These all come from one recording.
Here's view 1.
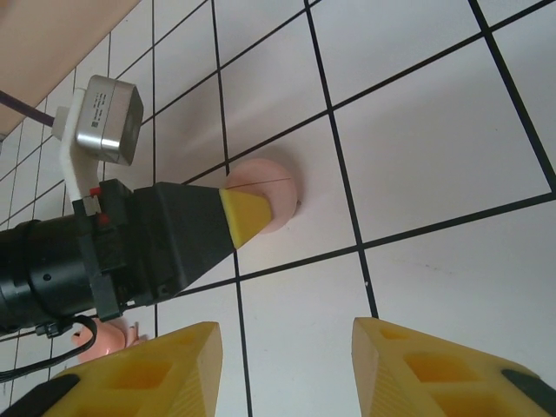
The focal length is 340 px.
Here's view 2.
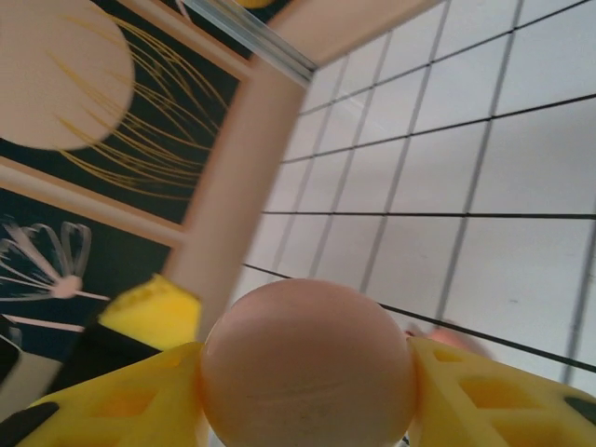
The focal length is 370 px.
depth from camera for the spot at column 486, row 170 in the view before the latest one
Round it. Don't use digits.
Eighteen centimetres
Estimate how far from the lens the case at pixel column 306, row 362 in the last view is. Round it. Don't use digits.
Seven centimetres
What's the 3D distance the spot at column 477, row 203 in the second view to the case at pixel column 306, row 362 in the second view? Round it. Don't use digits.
Thirty-one centimetres
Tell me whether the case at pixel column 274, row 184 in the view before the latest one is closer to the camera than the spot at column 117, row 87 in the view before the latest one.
No
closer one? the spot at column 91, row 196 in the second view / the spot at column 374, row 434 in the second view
The spot at column 374, row 434 in the second view
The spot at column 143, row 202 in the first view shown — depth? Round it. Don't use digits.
Eighteen centimetres
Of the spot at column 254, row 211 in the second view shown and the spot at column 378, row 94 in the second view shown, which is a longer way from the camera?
The spot at column 254, row 211 in the second view shown
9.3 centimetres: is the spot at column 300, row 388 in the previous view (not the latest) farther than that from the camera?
Yes
